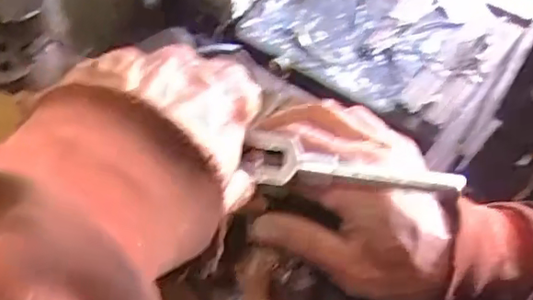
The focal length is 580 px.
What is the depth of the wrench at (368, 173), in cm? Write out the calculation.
Opposite edges: (248, 157), (466, 177)
Real span across the line of sight ≈ 11.0 cm
Span in the image = sqrt((466 - 248)^2 + (177 - 157)^2) = 219 px
Distance from the camera = focal length * real span / span in the image = 580 * 11.0 / 219 = 29.1 cm
